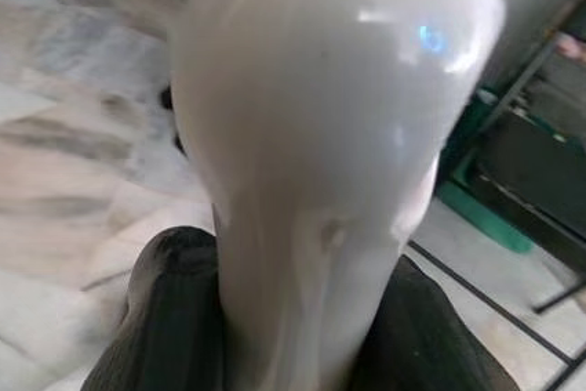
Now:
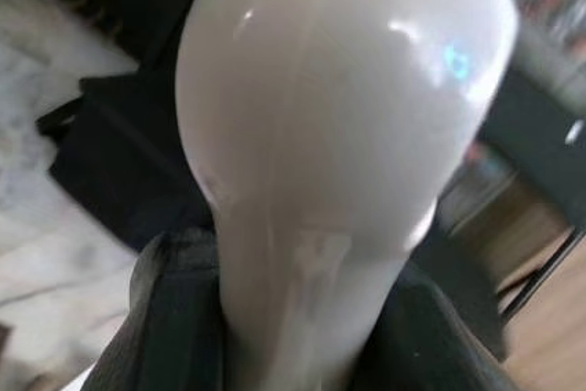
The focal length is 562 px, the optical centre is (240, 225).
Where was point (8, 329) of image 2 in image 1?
hidden
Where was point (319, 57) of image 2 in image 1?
moved
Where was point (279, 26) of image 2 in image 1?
moved
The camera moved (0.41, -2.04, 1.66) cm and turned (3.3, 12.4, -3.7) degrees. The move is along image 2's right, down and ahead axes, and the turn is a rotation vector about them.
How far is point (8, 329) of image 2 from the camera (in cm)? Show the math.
Same point in image 1: hidden, so can't triangulate
Estimated depth ≈ 85.9 cm
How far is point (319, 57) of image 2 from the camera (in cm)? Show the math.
Same point in image 1: it moved, so can't triangulate
Estimated depth ≈ 6.1 cm
